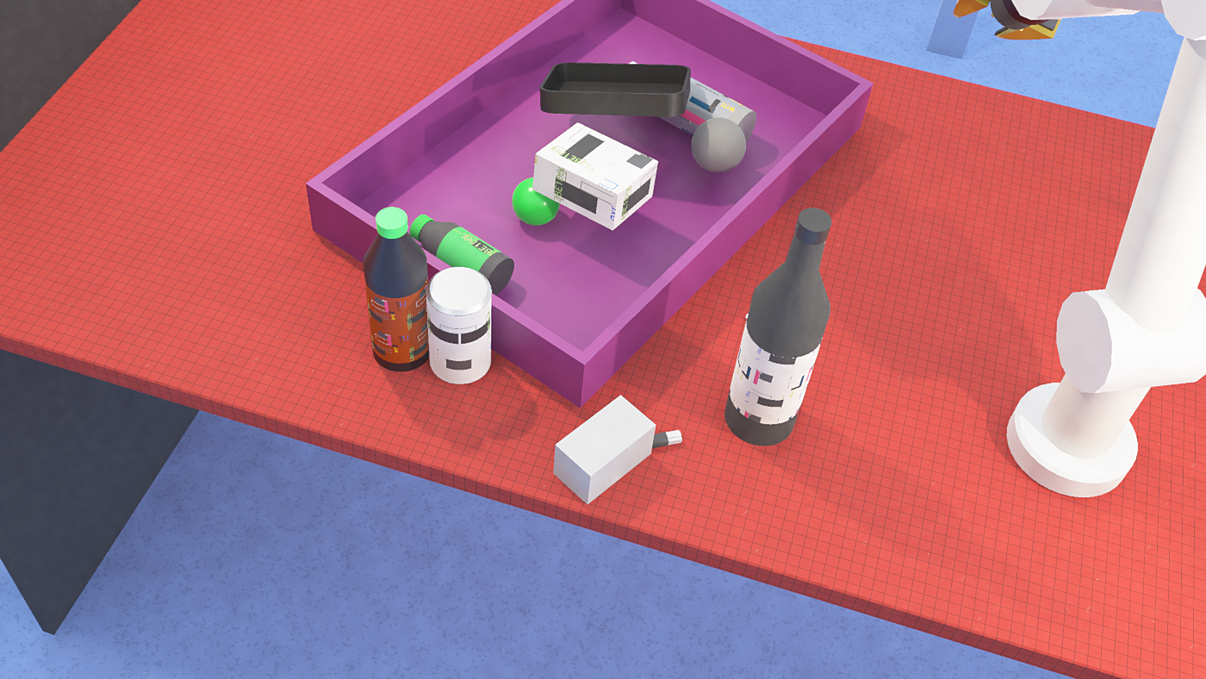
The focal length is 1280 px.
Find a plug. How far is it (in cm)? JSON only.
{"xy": [667, 439], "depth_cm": 133.4}
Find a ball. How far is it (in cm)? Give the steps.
Location: (718, 145)
Opposite edges: (691, 144), (745, 144)
Size in the image = 745 - 691 = 54 px
True size ≈ 6.5 cm
Distance = focal length × true size / size in the image = 1280 × 6.5 / 54 = 154.1 cm
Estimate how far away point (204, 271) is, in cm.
144.9
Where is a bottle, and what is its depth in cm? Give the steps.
Location: (396, 294)
Opposite edges: (366, 291), (425, 288)
Size in the image = √((425 - 366)² + (291 - 288)²) = 59 px
True size ≈ 5.9 cm
Distance = focal length × true size / size in the image = 1280 × 5.9 / 59 = 128.0 cm
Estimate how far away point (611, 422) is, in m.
1.29
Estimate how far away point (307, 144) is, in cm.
159.3
